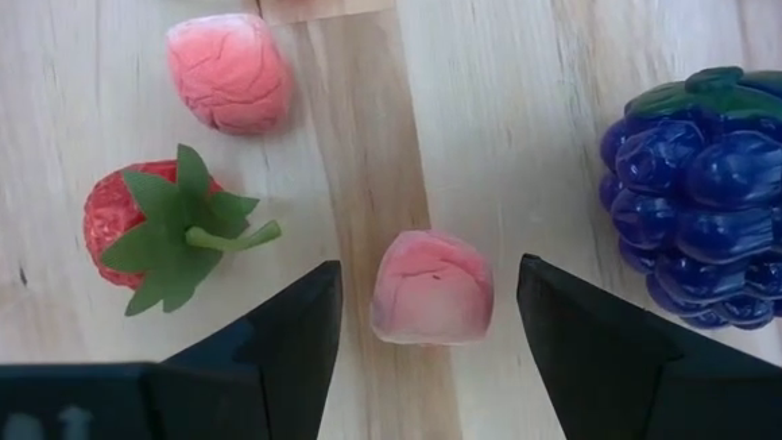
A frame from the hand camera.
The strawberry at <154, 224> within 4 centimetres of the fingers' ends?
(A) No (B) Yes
(A)
